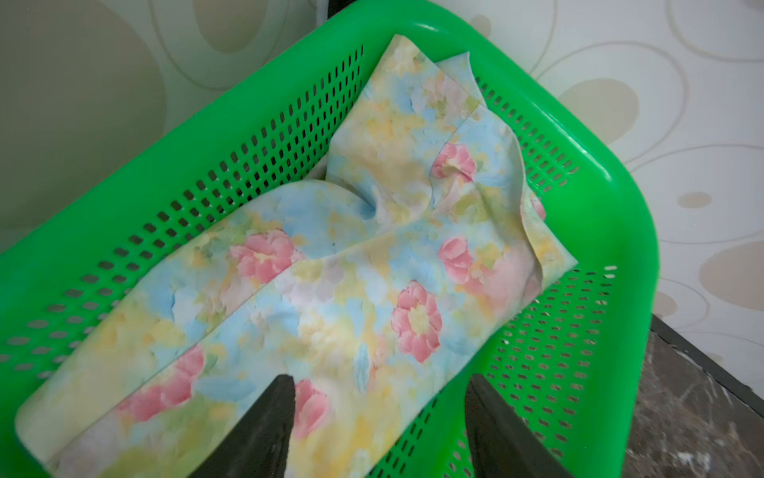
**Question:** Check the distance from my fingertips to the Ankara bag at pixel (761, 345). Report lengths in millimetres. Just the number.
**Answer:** Ankara bag not visible

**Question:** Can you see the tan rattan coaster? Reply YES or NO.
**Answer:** NO

